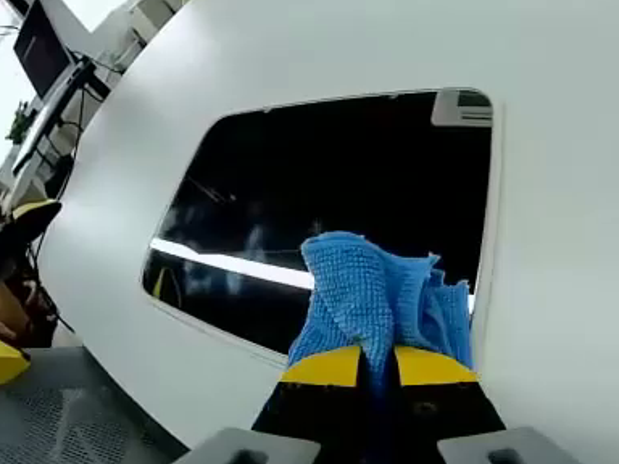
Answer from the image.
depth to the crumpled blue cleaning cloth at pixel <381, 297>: 10.9 centimeters.
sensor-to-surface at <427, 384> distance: 8.1 centimeters.
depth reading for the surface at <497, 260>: 12.8 centimeters.
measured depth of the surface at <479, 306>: 12.0 centimeters.
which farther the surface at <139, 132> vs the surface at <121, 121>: The surface at <121, 121>.
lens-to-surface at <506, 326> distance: 11.6 centimeters.
